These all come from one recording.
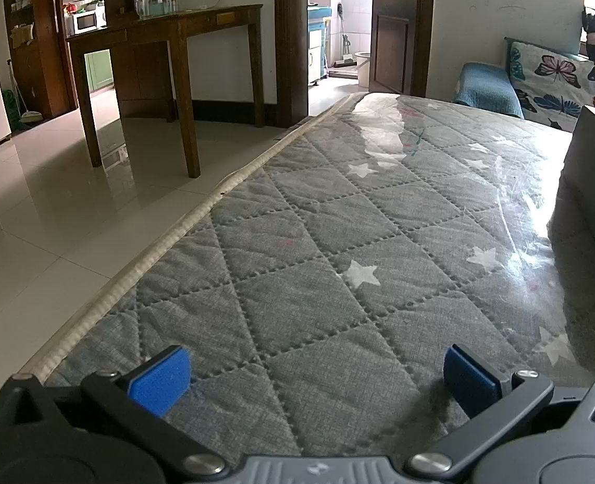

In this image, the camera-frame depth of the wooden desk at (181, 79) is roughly 145 cm.
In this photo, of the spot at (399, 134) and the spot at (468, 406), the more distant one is the spot at (399, 134).
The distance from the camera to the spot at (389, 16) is 222 cm.
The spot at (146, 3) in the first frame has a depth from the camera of 176 cm.
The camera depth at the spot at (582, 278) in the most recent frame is 19 cm.
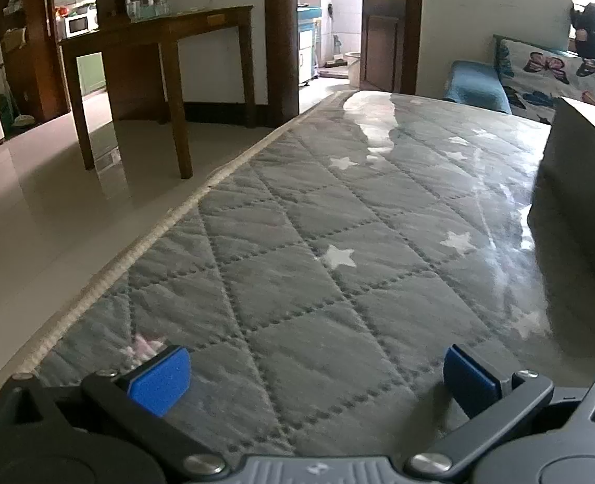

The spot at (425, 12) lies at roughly 164 cm from the camera.
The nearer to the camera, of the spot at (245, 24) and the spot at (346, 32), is the spot at (245, 24).
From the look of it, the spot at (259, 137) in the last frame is 219 cm from the camera.
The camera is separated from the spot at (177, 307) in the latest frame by 19 cm.
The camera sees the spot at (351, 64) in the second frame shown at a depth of 321 cm.
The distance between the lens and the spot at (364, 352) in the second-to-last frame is 16 cm.
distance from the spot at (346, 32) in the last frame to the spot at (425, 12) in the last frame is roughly 230 cm
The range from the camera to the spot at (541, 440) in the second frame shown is 6 cm.
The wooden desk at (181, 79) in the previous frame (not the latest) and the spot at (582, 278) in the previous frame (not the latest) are 158 cm apart.
